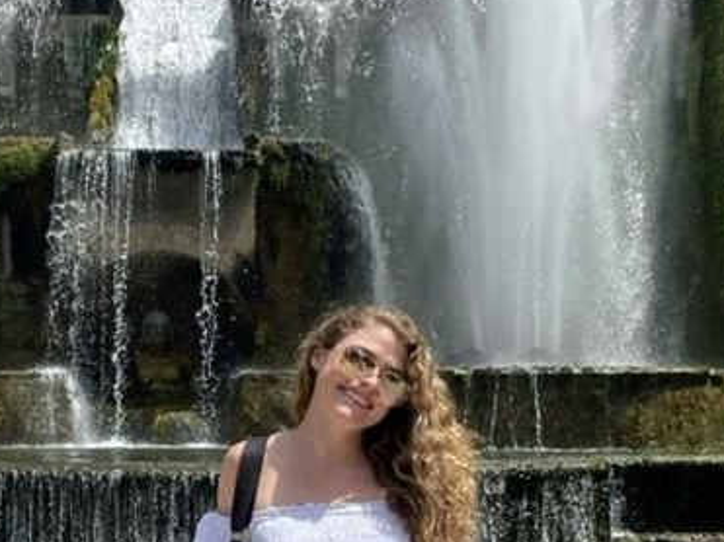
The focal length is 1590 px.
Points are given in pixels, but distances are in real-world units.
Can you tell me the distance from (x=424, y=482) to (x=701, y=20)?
20.3 metres

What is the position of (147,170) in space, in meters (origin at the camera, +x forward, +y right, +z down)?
(18.15, -2.47, -1.16)

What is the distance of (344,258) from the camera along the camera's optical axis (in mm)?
18867

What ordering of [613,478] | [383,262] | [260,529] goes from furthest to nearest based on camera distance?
[383,262] > [613,478] > [260,529]

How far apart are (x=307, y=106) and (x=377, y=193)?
1634 millimetres

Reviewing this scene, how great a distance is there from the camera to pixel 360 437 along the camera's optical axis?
2752 mm

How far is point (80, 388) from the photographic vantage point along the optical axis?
17120 millimetres

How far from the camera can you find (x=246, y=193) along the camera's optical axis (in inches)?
718

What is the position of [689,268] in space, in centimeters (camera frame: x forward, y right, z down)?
(2197, 444, -4)

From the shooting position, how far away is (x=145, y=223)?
18.2 m

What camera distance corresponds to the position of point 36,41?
72.9 feet

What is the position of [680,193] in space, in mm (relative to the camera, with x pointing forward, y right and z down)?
(22112, 4338, -1053)

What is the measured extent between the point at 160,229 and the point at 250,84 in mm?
4806

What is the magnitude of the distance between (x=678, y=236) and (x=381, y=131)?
176 inches

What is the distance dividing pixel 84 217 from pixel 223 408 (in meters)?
2.88

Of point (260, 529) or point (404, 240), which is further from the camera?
point (404, 240)

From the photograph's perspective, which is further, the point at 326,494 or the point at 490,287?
the point at 490,287

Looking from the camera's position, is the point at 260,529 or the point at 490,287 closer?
the point at 260,529

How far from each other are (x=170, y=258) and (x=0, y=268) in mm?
2005

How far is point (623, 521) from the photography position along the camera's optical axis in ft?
41.4

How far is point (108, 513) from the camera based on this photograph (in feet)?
35.4

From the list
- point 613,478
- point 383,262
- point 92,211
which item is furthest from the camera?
point 383,262

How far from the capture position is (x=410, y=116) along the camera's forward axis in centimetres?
2303
